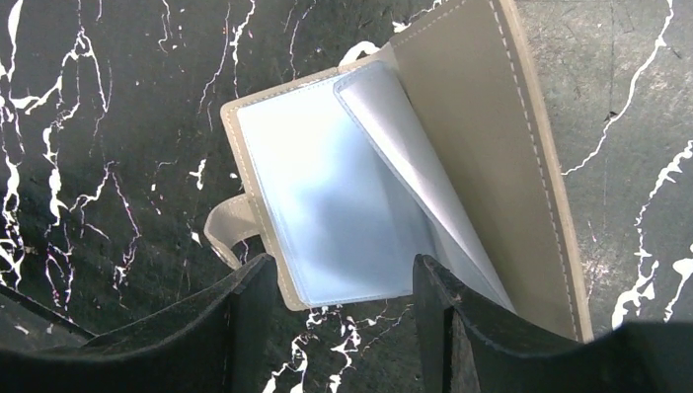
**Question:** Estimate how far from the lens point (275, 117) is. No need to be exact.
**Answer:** 20 cm.

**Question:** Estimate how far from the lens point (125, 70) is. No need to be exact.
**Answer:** 22 cm.

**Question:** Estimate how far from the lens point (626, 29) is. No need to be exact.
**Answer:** 15 cm.

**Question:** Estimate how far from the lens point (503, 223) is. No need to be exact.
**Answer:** 13 cm.

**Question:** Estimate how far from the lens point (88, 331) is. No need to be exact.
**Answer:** 28 cm.

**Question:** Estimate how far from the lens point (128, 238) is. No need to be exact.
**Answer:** 24 cm.

